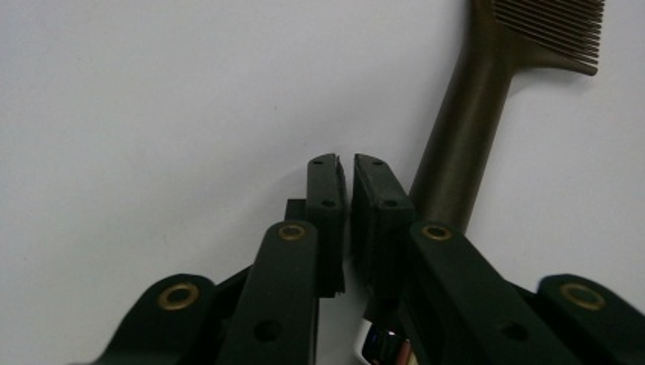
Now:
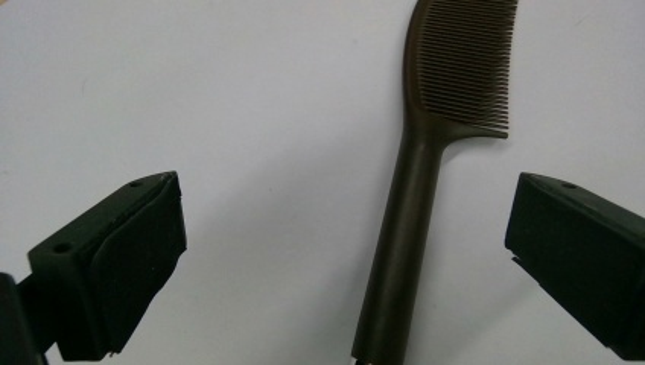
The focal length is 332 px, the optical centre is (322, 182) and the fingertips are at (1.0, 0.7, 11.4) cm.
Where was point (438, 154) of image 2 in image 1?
[507, 79]
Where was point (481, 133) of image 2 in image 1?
[564, 63]
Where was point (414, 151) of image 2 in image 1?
[479, 67]
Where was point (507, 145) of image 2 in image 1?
[590, 85]
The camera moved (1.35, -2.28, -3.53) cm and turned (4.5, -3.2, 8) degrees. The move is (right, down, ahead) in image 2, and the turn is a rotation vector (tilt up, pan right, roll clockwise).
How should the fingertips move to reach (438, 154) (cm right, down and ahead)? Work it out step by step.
In image 1: (507, 79)
Lens distortion: small
Without the rotation = (507, 79) rotated by (-4.5, 3.2, -8) degrees = (512, 78)
Disparity in y = 78 − 154 = -76 px
Pixels from centre = 78 − 182 = -104 px
Depth = (focal length × move down − pixels from centre × move ahead) ÷ disparity = (332 × (-2.28) − (-104) × (-3.53)) ÷ (-76) = (-756.96 − 367.12) ÷ (-76) = -1124.08 ÷ (-76) = 14.8 cm
Right of the camera = (x − centre x) × depth ÷ focal length = (438 − 322) × 14.8 ÷ 332 = 5.2 cm
Down from the camera = (y − centre y) × depth ÷ focal length = (154 − 182) × 14.8 ÷ 332 = -1.2 cm
From the fingertips = (right, down, depth) − fingertips = (5.2, -1.2, 14.8) − (1.0, 0.7, 11.4) = (4.2, -1.9, 3.4) cm
Would the fingertips close on that exact spot? no
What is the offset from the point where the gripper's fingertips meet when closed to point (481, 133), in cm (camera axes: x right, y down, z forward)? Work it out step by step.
In image 1: (564, 63)
Lens distortion: small
Without the rotation = (564, 63) rotated by (-4.5, 3.2, -8) degrees = (568, 54)
Disparity in x = 568 − 481 = 87 px
Pixels from centre = 568 − 322 = 246 px
Depth = (focal length × move right − pixels from centre × move ahead) ÷ disparity = (332 × 1.35 − 246 × (-3.53)) ÷ 87 = (448.2 − (-868.38)) ÷ 87 = 1316.58 ÷ 87 = 15.1 cm
Right of the camera = (x − centre x) × depth ÷ focal length = (481 − 322) × 15.1 ÷ 332 = 7.2 cm
Down from the camera = (y − centre y) × depth ÷ focal length = (133 − 182) × 15.1 ÷ 332 = -2.2 cm
From the fingertips = (right, down, depth) − fingertips = (7.2, -2.2, 15.1) − (1.0, 0.7, 11.4) = (6.2, -2.9, 3.7) cm
Would the fingertips close on that exact spot? no
